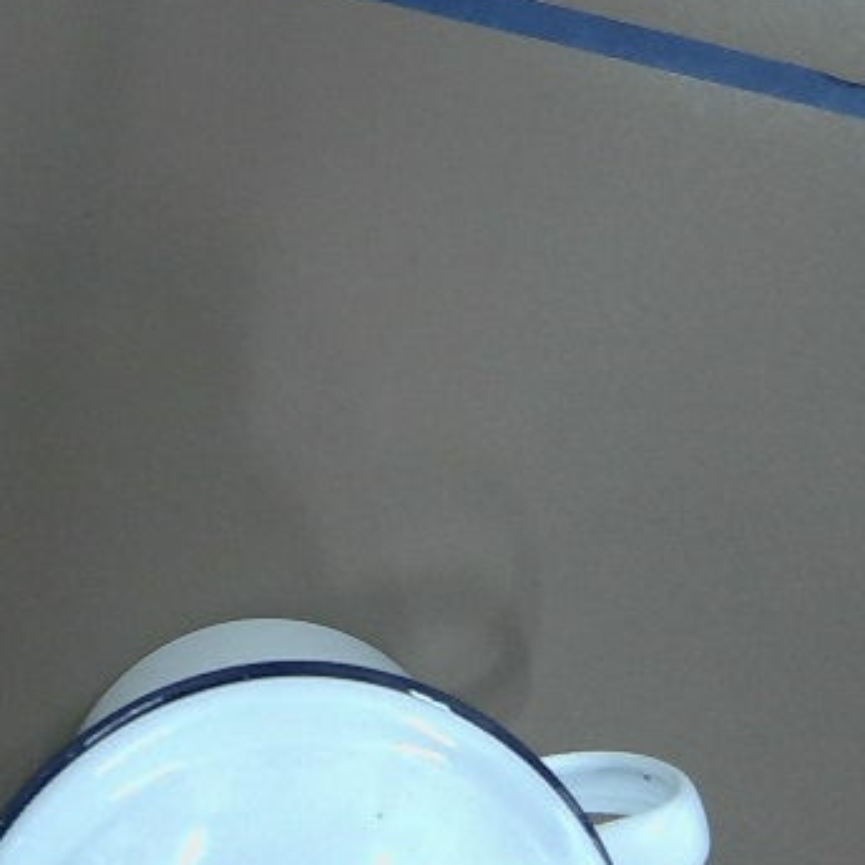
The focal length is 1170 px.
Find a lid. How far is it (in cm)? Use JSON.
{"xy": [270, 815], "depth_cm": 17.5}
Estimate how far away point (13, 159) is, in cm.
28.2
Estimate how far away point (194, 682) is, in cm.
17.9
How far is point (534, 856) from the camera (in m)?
0.179
